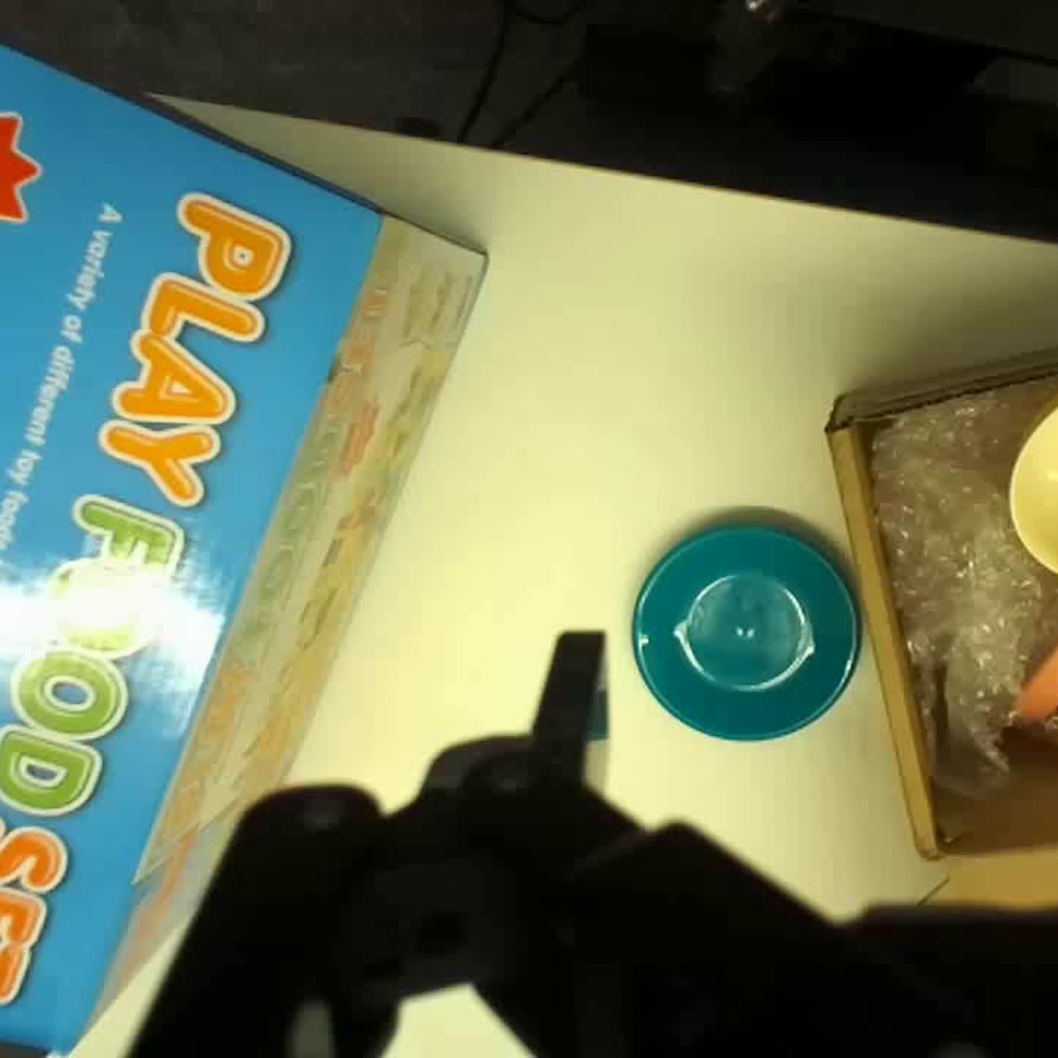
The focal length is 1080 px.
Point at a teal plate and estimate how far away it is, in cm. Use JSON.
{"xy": [748, 641], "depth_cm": 47.6}
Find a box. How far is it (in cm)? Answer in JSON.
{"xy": [109, 335], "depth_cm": 28.7}
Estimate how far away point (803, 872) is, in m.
0.499
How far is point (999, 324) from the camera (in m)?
0.452
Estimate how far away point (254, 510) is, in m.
0.300
